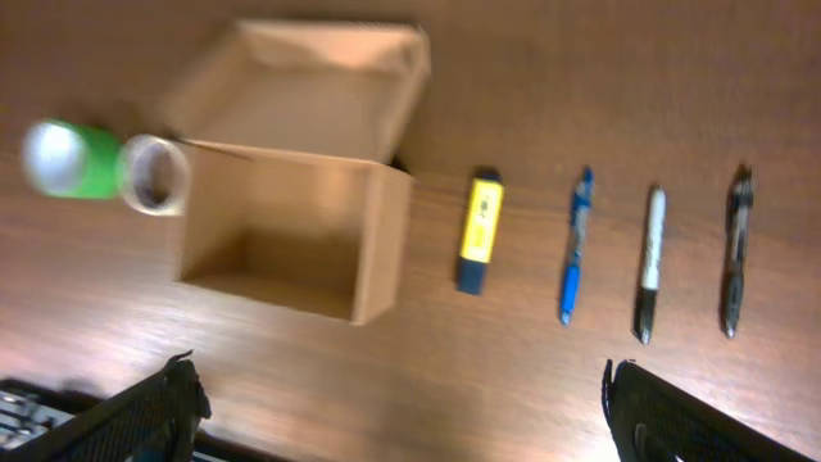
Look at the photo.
Operator: Side offset from my fingertips to the yellow highlighter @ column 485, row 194 in m?
Robot: 0.072 right
Operator: Are my fingertips within 0.2 m of the dark pen @ column 739, row 205? (yes/no)
Robot: no
Operator: Determine if the end effector, advanced 0.41 m along its pointing direction, would still be short of the blue pen @ column 583, row 196. (yes/no)
Robot: no
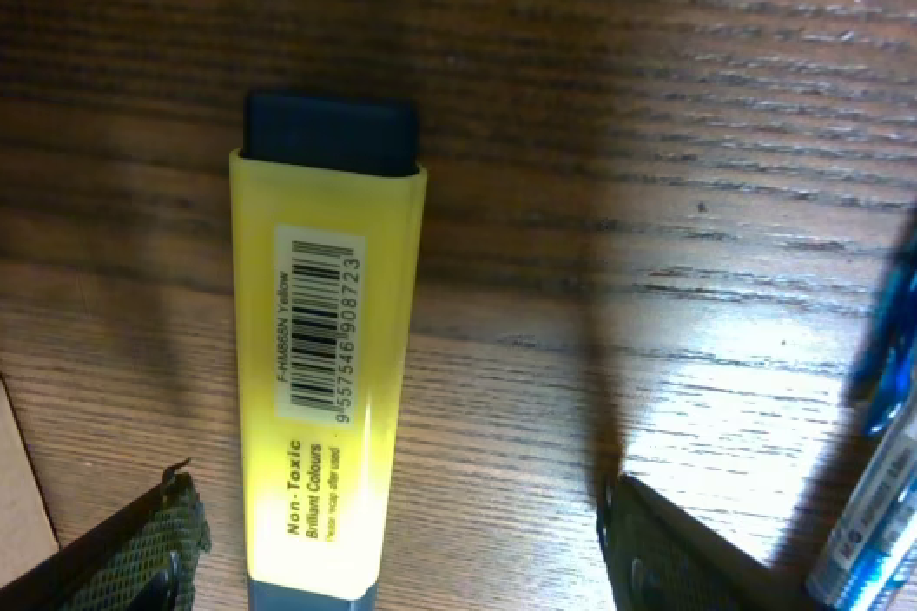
Operator: Side offset from my fingertips to the blue pen in m?
Robot: 0.075 right
